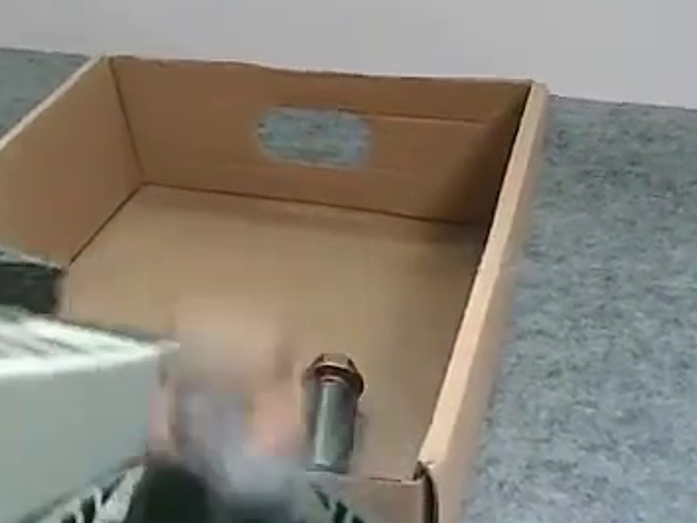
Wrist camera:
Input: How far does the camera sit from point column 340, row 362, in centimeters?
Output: 29.6 cm
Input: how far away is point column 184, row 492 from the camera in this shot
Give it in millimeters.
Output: 105 mm
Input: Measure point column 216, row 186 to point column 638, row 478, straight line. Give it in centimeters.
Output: 22.8 cm
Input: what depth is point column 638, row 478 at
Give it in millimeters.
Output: 276 mm
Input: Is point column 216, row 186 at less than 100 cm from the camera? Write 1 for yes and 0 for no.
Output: 1
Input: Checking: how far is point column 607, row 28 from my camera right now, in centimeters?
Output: 45.1 cm
